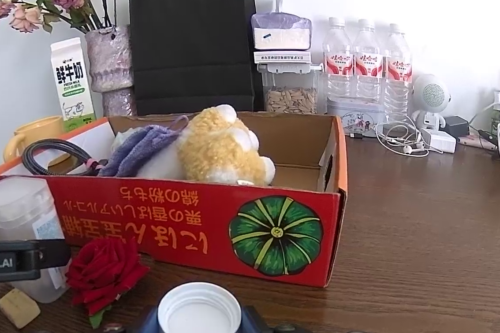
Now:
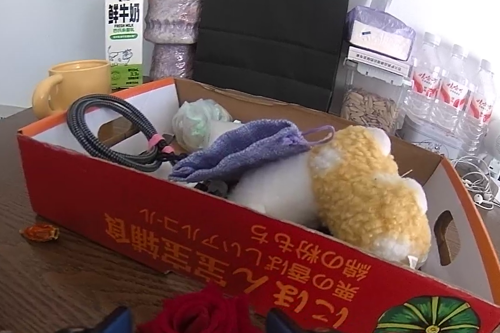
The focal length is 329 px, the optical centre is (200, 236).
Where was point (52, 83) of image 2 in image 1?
[17, 141]
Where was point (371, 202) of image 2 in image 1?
[201, 150]
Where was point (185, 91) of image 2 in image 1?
[117, 125]
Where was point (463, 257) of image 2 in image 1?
[330, 181]
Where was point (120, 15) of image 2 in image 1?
[66, 75]
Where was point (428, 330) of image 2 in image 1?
[274, 233]
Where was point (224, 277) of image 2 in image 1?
[122, 235]
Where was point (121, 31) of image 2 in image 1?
[70, 89]
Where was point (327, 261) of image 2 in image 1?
[170, 198]
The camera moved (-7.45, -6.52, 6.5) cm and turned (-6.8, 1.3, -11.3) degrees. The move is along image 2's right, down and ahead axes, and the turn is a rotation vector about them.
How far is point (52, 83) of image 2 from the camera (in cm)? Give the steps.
Same point in image 1: (17, 141)
Lens distortion: too large to triangulate
Depth ≈ 37.0 cm
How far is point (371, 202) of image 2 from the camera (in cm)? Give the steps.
Same point in image 1: (201, 150)
Lens distortion: too large to triangulate
Depth ≈ 14.3 cm
